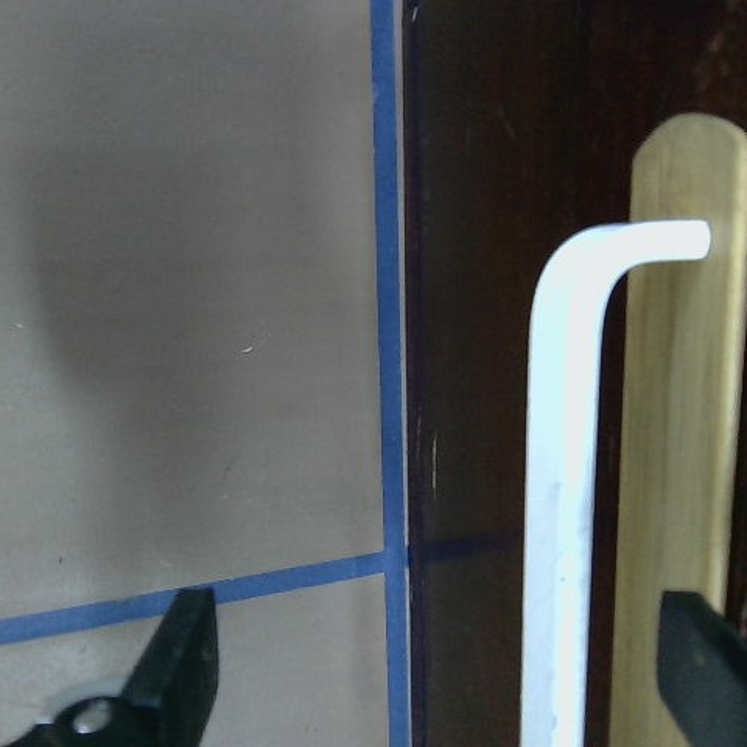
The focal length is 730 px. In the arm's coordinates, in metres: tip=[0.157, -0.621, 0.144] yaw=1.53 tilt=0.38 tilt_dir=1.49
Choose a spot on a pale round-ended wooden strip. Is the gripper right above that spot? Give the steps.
Pale round-ended wooden strip: at (685, 389)
Going straight down, the gripper lands at: (275, 398)
Gap right in the picture ≈ 0.044 m
Gap up in the picture ≈ 0.038 m
Picture right, in the arm's axes = (cos(yaw), sin(yaw)) = (cos(1.53), sin(1.53)) = (0.041, 0.999)
Picture up, in the arm's axes = (-sin(yaw), cos(yaw)) = (-0.999, 0.041)
Move = gap right × picture right + gap up × picture up = 0.044 × (0.041, 0.999) + 0.038 × (-0.999, 0.041) = (-0.036, 0.046) m
New position = tip + move = (0.157, -0.621) + (-0.036, 0.046) = (0.121, -0.575) m
Length of the move = √((-0.036)² + 0.046²) = 0.058 m
Lined up (within 0.02 m)? 0.058 ≥ 0.02, so no
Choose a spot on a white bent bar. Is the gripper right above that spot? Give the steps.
White bent bar: at (561, 466)
Going straight down, the gripper lands at: (275, 398)
Gap right in the picture ≈ 0.016 m
Gap up in the picture ≈ 0.026 m (as if seen from straight overhead; perspective puts the point's pixel below the landing spot)
Picture right, in the arm's axes = (cos(yaw), sin(yaw)) = (cos(1.53), sin(1.53)) = (0.041, 0.999)
Picture up, in the arm's axes = (-sin(yaw), cos(yaw)) = (-0.999, 0.041)
Move = gap right × picture right + gap up × picture up = 0.016 × (0.041, 0.999) + 0.026 × (-0.999, 0.041) = (-0.025, 0.017) m
New position = tip + move = (0.157, -0.621) + (-0.025, 0.017) = (0.132, -0.604) m
Length of the move = √((-0.025)² + 0.017²) = 0.030 m
Lined up (within 0.02 m)? 0.030 ≥ 0.02, so no
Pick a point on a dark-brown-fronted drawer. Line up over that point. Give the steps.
Dark-brown-fronted drawer: at (483, 312)
Going straight down, the gripper lands at: (275, 398)
Gap right in the picture ≈ 0.055 m
Gap up in the picture ≈ 0.039 m
Picture right, in the arm's axes = (cos(yaw), sin(yaw)) = (cos(1.53), sin(1.53)) = (0.041, 0.999)
Picture up, in the arm's axes = (-sin(yaw), cos(yaw)) = (-0.999, 0.041)
Move = gap right × picture right + gap up × picture up = 0.055 × (0.041, 0.999) + 0.039 × (-0.999, 0.041) = (-0.037, 0.057) m
New position = tip + move = (0.157, -0.621) + (-0.037, 0.057) = (0.120, -0.564) m
Length of the move = √((-0.037)² + 0.057²) = 0.068 m
Lined up before the move (within 0.02 m)? 0.068 ≥ 0.02, so no
